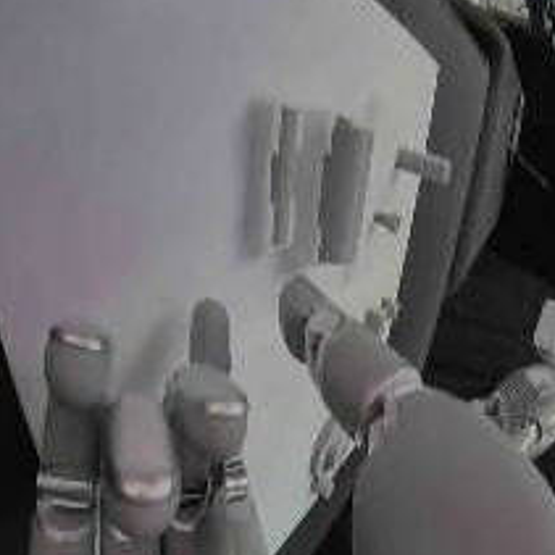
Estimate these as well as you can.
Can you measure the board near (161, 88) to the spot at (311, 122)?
about 8.6 cm
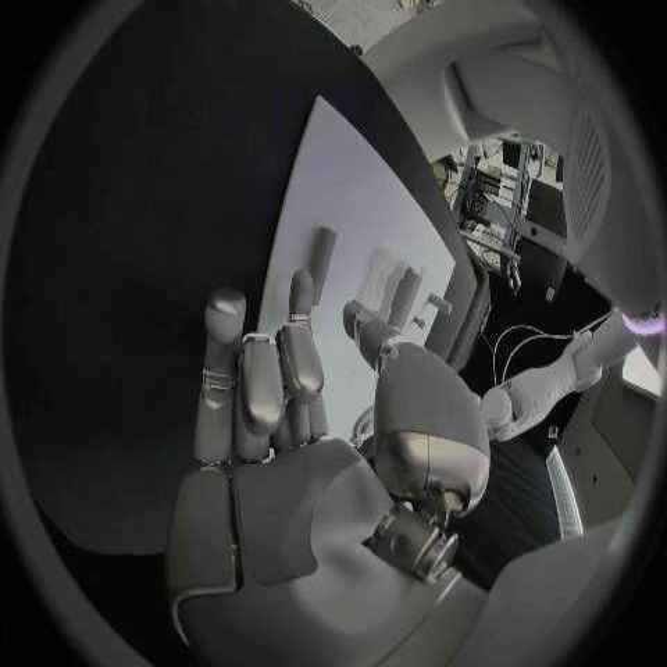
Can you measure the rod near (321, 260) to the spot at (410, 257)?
about 15.0 cm
